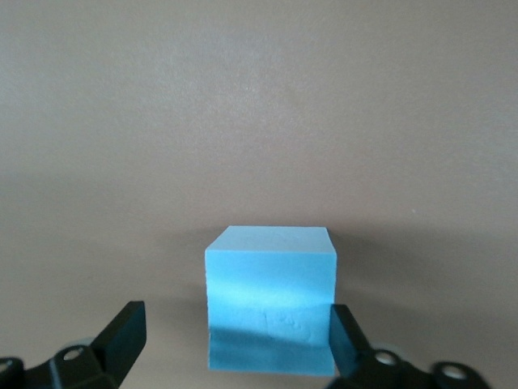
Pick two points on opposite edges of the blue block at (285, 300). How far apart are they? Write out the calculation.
Physical span ≈ 5.7 cm
Endpoints: (208, 299), (333, 301)
Span in the image = √((333 − 208)² + (301 − 299)²) = 125 px
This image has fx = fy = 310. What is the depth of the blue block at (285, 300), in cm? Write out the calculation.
Depth = focal length × physical span / span in the image = 310 × 5.7 / 125 = 14.1 cm
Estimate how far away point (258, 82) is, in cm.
19.3
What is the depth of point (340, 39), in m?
0.187
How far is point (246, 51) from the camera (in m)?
0.192
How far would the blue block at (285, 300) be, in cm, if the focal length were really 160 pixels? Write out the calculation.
Depth = focal length × physical span / span in the image = 160 × 5.7 / 125 = 7.3 cm
